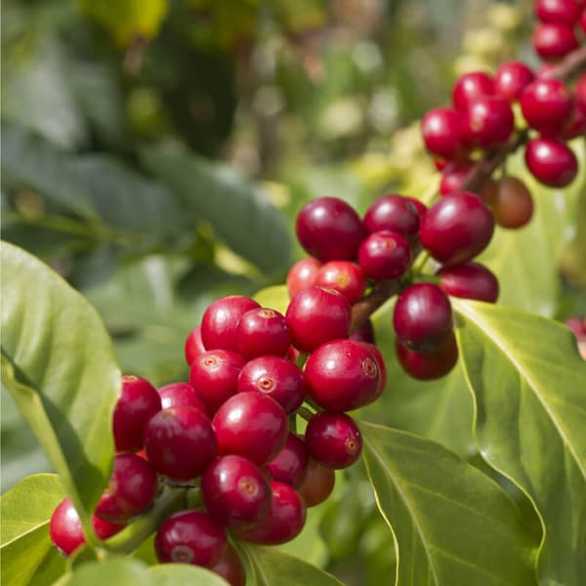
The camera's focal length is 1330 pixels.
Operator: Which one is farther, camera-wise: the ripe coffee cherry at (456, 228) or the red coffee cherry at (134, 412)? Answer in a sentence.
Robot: Of the two, the ripe coffee cherry at (456, 228) and the red coffee cherry at (134, 412), the farther is the ripe coffee cherry.
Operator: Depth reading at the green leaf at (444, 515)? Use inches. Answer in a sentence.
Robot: The camera sees the green leaf at (444, 515) at a depth of 10.8in.
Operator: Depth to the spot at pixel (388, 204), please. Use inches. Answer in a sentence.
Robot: The distance between the lens and the spot at pixel (388, 204) is 12.0in.
